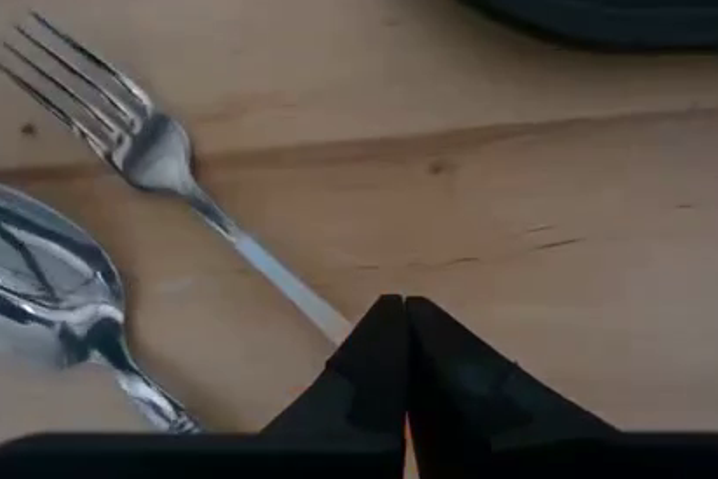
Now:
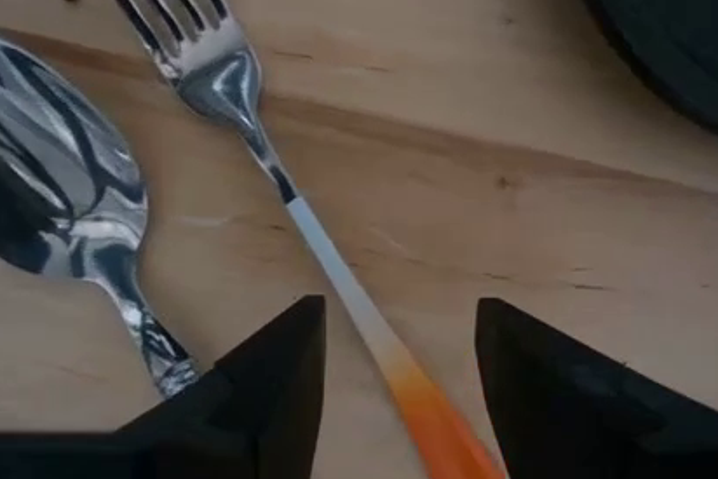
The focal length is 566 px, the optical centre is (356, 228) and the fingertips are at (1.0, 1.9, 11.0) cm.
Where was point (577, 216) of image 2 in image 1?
[519, 178]
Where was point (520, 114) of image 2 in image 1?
[428, 101]
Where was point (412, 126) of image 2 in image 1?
[332, 144]
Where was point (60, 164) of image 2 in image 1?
[43, 268]
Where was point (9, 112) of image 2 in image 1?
out of view
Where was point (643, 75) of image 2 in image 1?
[515, 25]
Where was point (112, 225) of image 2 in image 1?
[95, 307]
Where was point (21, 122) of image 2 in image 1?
[4, 242]
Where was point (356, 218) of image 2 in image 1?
[308, 243]
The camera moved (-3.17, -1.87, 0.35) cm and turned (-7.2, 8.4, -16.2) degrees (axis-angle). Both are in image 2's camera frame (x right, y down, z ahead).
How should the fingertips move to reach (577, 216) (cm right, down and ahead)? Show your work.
Same point in image 1: (519, 178)
Lens distortion: small
Corrected for the turn = (519, 178) rotated by (7.2, -8.4, 16.2) degrees = (452, 144)
Shift in x = 452 - 577 = -125 px
Pixels from centre = 452 - 356 = 96 px
Depth = (focal length * move right - pixels from centre * move ahead) / shift = (566 * (-3.17) - 96 * 0.35) / (-125) = (-1794.22 - 33.6) / (-125) = -1827.82 / (-125) = 14.6 cm
Right of the camera = (x - centre x) * depth / focal length = (577 - 356) * 14.6 / 566 = 5.7 cm
Down from the camera = (y - centre y) * depth / focal length = (216 - 228) * 14.6 / 566 = -0.3 cm
From the fingertips = (right, down, depth) - fingertips = (5.7, -0.3, 14.6) - (1.0, 1.9, 11.0) = (4.7, -2.2, 3.6) cm
If I closed now, would that point be between the fingertips? no
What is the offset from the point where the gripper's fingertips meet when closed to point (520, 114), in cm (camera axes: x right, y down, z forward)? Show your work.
Same point in image 1: (428, 101)
Lens distortion: small
Corrected for the turn = (428, 101) rotated by (7.2, -8.4, 16.2) degrees = (390, 41)
Shift in x = 390 - 520 = -130 px
Pixels from centre = 390 - 356 = 34 px
Depth = (focal length * move right - pixels from centre * move ahead) / shift = (566 * (-3.17) - 34 * 0.35) / (-130) = (-1794.22 - 11.9) / (-130) = -1806.12 / (-130) = 13.9 cm
Right of the camera = (x - centre x) * depth / focal length = (520 - 356) * 13.9 / 566 = 4.0 cm
Down from the camera = (y - centre y) * depth / focal length = (114 - 228) * 13.9 / 566 = -2.8 cm
From the fingertips = (right, down, depth) - fingertips = (4.0, -2.8, 13.9) - (1.0, 1.9, 11.0) = (3.0, -4.7, 2.9) cm
If I closed now, would that point be between the fingertips? no
